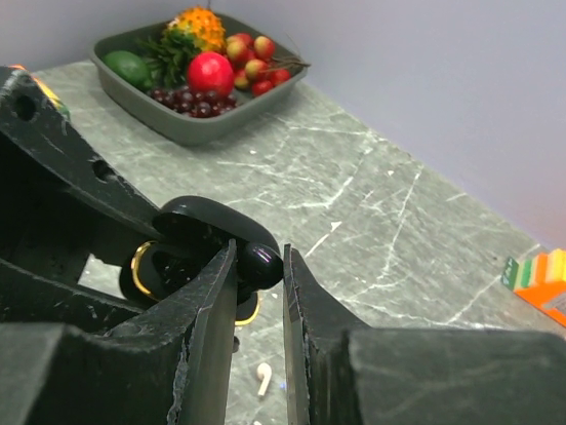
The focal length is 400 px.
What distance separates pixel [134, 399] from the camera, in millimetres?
50 millimetres

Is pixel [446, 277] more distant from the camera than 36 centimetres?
Yes

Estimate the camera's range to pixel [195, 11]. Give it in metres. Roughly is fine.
0.70 metres

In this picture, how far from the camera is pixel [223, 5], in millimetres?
874 millimetres

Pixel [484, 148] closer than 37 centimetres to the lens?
No

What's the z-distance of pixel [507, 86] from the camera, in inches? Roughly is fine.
25 inches

